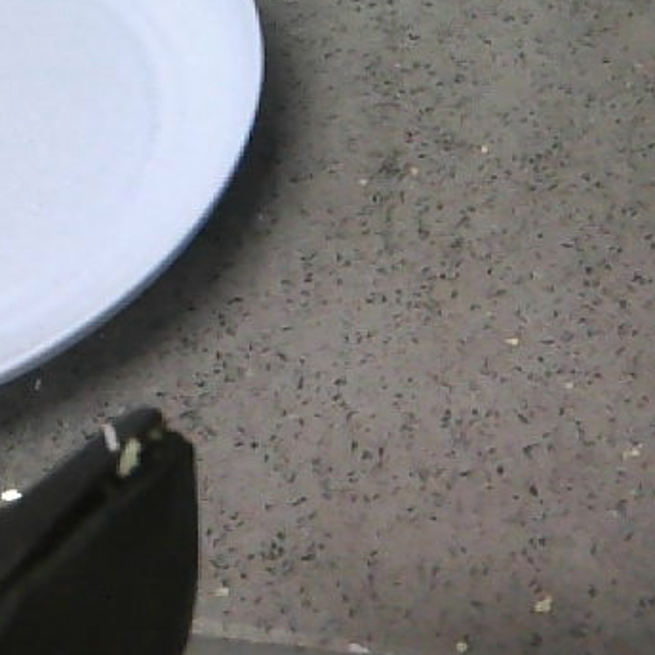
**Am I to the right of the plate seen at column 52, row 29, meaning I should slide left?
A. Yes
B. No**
A.

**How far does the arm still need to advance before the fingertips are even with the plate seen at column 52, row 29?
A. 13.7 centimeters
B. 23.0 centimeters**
B.

